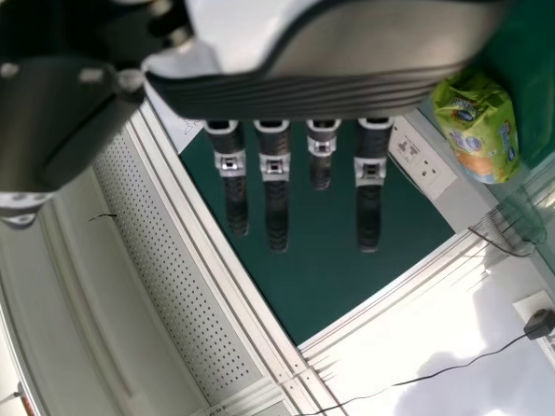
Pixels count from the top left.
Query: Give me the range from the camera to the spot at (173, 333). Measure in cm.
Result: 103.5
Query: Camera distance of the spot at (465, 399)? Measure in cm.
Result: 63.5
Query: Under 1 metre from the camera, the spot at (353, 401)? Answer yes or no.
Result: Yes
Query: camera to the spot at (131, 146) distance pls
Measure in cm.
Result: 111.7
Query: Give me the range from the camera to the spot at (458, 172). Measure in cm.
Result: 58.7
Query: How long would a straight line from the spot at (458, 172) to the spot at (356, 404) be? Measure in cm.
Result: 57.9
